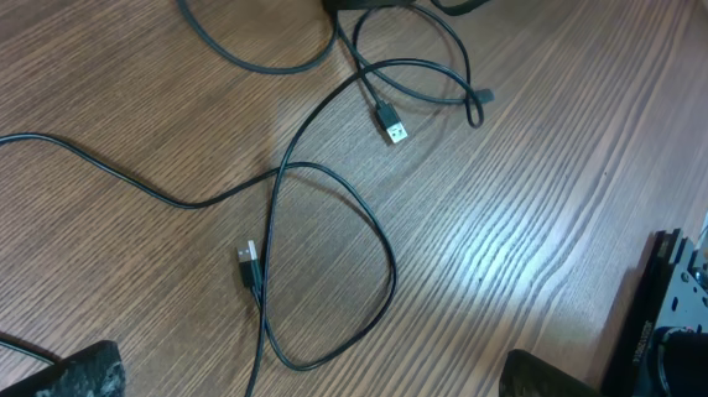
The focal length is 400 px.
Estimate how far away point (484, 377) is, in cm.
31.1
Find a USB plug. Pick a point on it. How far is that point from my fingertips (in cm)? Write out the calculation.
Where the fingertips would meet: pixel (313, 365), depth ≈ 9.5 cm
USB plug: pixel (386, 116), depth ≈ 31.7 cm
Ahead = object depth - fingertip depth = 31.7 - 9.5 = 22.2 cm
Right of the fingertips ≈ 5.6 cm
Down from the fingertips ≈ -11.8 cm
Straight-line distance = sqrt(ahead^2 + right^2 + down^2) = sqrt(22.2^2 + 5.6^2 + (-11.8)^2) = 25.8 cm
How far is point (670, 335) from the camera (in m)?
0.351
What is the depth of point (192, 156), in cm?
25.8
